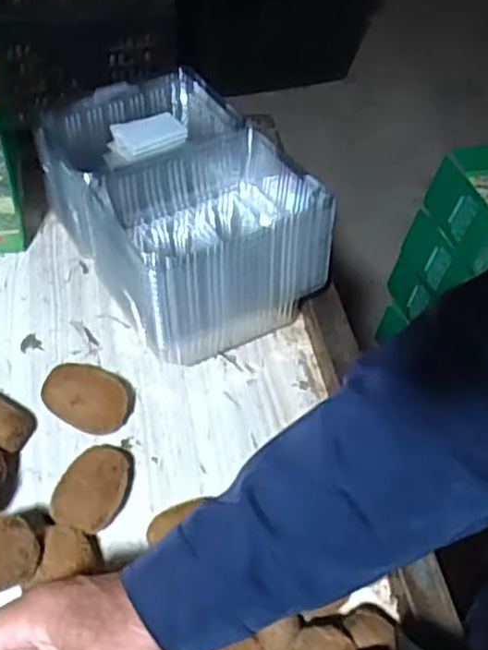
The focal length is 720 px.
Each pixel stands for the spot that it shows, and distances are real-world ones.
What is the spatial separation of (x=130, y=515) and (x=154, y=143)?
325 millimetres

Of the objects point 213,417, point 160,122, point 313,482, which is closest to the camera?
point 313,482

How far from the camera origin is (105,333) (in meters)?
0.642

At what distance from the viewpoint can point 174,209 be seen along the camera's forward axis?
62.7 cm

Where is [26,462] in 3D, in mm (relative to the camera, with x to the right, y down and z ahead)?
(-174, 109, 570)

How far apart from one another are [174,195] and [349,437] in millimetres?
314

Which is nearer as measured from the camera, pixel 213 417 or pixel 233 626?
pixel 233 626

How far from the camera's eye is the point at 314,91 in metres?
1.937

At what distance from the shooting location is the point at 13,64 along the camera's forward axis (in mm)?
1460

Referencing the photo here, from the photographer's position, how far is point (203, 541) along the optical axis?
1.271 ft

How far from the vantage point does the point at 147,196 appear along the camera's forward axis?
0.617 m

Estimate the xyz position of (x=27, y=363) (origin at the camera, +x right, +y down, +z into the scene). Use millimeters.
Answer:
(-189, 33, 620)

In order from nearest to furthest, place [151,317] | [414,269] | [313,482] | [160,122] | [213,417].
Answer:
[313,482] → [151,317] → [213,417] → [160,122] → [414,269]

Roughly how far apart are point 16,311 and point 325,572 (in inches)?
15.39

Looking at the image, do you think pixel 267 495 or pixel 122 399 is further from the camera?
pixel 122 399

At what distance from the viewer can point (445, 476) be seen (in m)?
0.383

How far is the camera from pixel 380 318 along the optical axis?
60.12 inches

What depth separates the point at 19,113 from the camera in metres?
1.542

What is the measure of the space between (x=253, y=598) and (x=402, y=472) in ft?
0.331

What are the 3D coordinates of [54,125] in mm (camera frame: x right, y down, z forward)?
(-178, -187, 658)

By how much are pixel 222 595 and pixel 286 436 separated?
3.65 inches

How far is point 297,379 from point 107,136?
286mm

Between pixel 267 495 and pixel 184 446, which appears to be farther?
pixel 184 446
